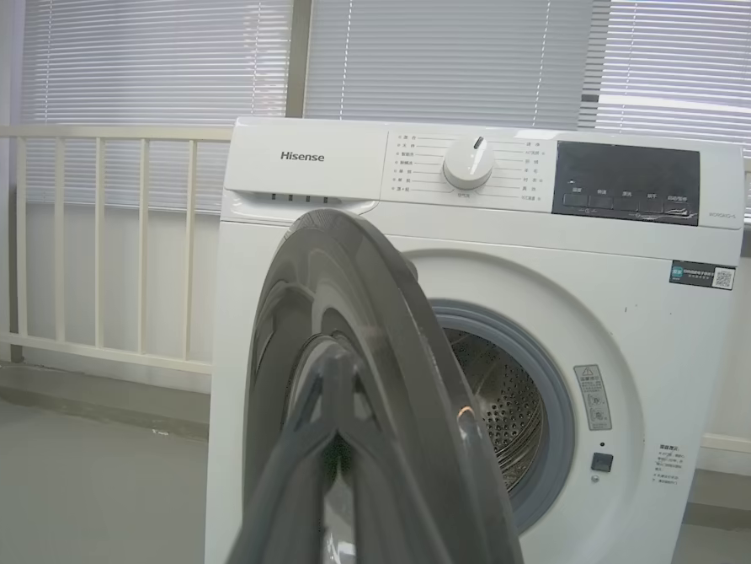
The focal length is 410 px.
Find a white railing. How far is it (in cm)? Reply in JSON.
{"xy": [180, 136], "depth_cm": 107.1}
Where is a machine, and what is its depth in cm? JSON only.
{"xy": [562, 233], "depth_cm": 43.7}
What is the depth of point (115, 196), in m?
1.186
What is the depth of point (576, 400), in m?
0.463
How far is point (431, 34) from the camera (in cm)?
107.6
